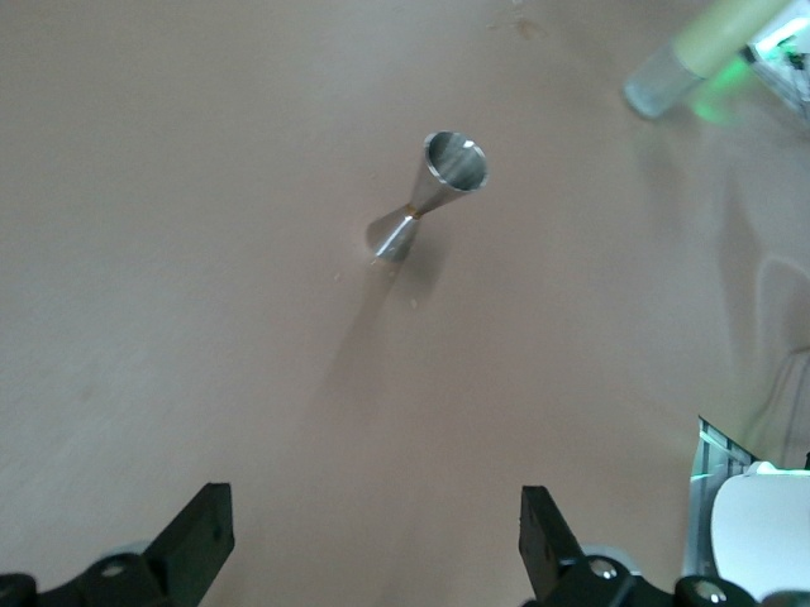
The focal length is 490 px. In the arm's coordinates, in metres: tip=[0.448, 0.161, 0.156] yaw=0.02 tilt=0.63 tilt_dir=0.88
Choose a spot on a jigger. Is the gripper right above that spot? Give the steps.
Jigger: pixel (443, 183)
Spot straight below the gripper: (279, 499)
Error right in the picture ≈ 0.069 m
Error up in the picture ≈ 0.187 m
Picture right, in the arm's axes = (cos(yaw), sin(yaw)) = (cos(0.02), sin(0.02)) = (1.000, 0.020)
Picture up, in the arm's axes = (-sin(yaw), cos(yaw)) = (-0.020, 1.000)
Move = error right × picture right + error up × picture up = 0.069 × (1.000, 0.020) + 0.187 × (-0.020, 1.000) = (0.065, 0.188) m
Goal = tip + move = (0.448, 0.161) + (0.065, 0.188) = (0.513, 0.349) m
Length of the move = √(0.065² + 0.188²) = 0.199 m
Lined up (within 0.02 m)? 0.199 ≥ 0.02, so no
